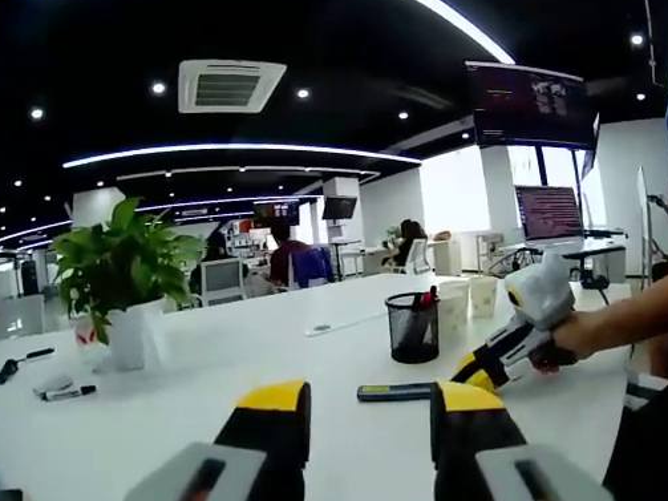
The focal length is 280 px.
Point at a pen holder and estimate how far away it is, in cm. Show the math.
Pixel: (415, 336)
Opposite edges: (390, 330), (437, 325)
Size in the image = √((437 − 390)² + (330 − 325)²) = 47 px
Physical size ≈ 7.4 cm
Depth = focal length × physical size / size in the image = 280 × 7.4 / 47 = 44.1 cm
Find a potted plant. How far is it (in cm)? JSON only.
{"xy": [130, 278], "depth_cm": 34.1}
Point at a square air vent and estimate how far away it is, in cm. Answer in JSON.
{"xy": [214, 85], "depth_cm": 189.2}
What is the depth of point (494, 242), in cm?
458.5
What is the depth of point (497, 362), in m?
0.284
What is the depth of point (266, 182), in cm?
564.5
